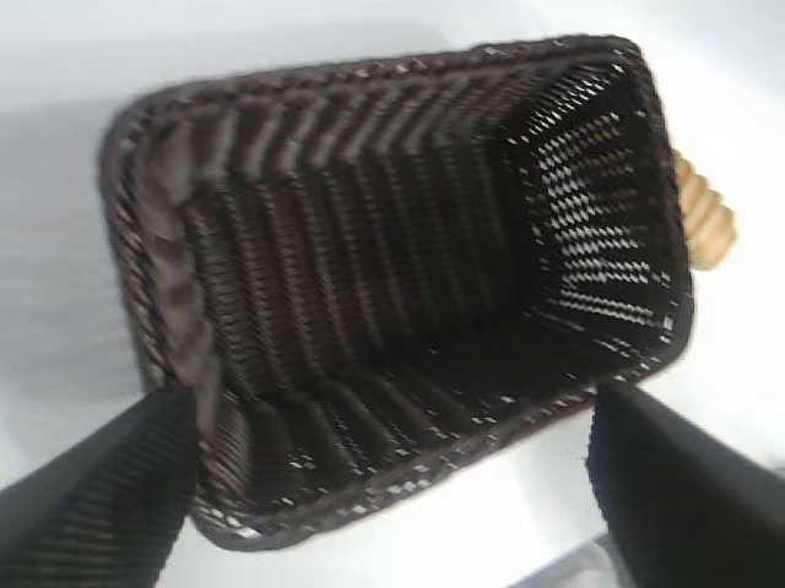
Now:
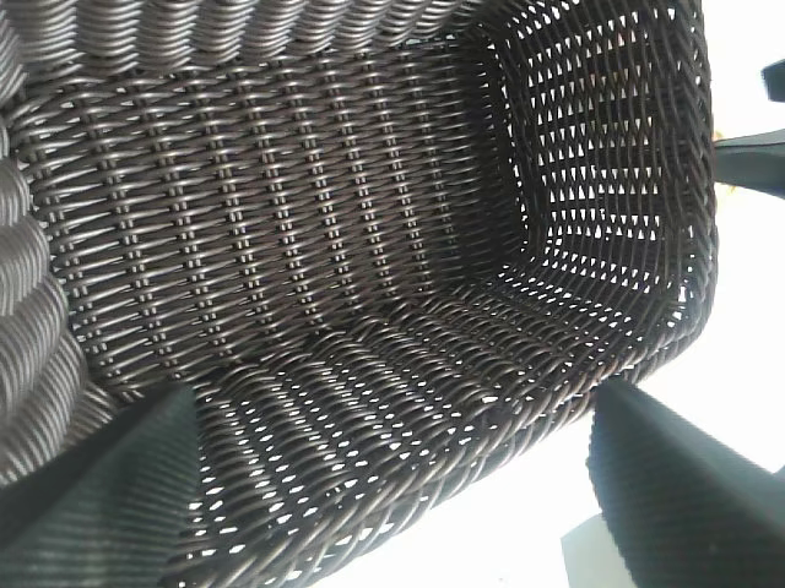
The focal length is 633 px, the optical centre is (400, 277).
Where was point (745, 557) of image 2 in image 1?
on the gripper
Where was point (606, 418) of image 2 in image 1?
on the gripper
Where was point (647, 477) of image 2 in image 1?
on the gripper
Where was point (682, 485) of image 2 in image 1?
on the gripper
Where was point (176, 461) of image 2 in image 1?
on the gripper
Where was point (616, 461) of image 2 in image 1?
on the gripper
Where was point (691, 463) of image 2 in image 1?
on the gripper
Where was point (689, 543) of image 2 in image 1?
on the gripper
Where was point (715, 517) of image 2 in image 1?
on the gripper
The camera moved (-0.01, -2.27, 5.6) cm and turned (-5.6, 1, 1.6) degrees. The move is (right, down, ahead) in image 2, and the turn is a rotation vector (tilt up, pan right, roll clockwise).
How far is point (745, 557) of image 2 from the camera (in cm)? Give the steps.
Match in image 1: it moves with the camera, so can't triangulate
Estimated depth ≈ 8.2 cm
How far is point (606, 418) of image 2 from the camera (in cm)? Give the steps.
Match in image 1: it moves with the camera, so can't triangulate
Estimated depth ≈ 12.0 cm
